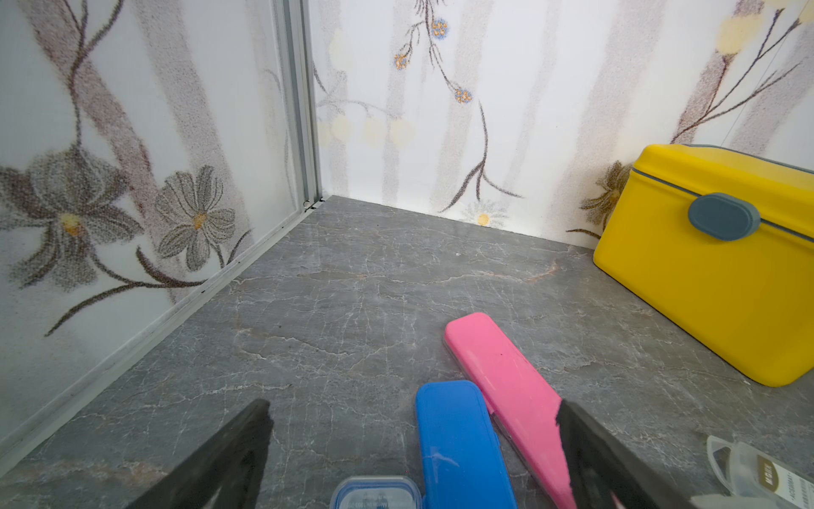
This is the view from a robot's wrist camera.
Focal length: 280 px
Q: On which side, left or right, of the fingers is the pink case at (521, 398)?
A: right
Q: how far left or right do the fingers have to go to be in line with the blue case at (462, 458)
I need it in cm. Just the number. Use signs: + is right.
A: 3
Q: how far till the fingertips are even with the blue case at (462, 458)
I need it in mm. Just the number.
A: 37
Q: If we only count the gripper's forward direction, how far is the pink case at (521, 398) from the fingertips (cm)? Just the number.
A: 8
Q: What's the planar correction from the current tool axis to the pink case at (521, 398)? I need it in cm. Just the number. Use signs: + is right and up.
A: (8, -9)
